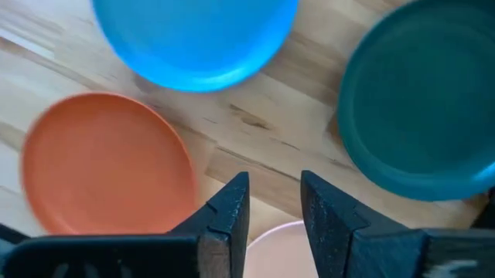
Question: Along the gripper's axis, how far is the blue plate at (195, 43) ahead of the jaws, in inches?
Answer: around 7.3 inches

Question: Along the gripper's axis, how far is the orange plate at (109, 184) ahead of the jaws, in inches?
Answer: around 6.5 inches

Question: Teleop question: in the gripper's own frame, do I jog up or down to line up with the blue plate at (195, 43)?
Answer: up

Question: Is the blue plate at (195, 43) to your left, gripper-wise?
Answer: yes

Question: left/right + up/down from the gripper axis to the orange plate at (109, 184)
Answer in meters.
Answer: left: 0.182 meters, down: 0.100 meters

